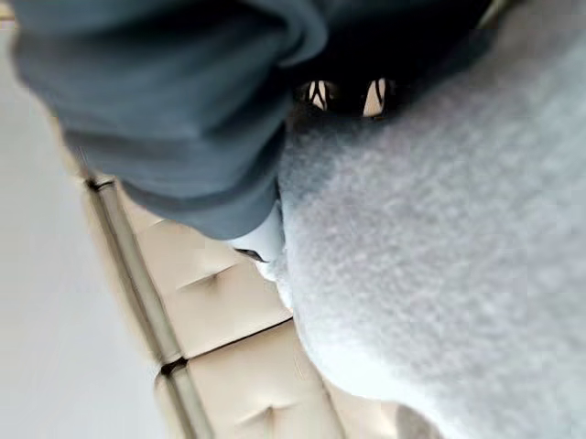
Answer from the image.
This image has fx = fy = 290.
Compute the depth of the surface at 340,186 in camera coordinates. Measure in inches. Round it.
3 inches

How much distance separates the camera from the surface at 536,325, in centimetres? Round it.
8 centimetres

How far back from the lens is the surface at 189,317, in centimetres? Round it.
82 centimetres

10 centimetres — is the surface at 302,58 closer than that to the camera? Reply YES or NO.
YES

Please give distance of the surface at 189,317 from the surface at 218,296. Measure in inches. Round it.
4 inches

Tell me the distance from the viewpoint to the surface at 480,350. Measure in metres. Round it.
0.09 metres

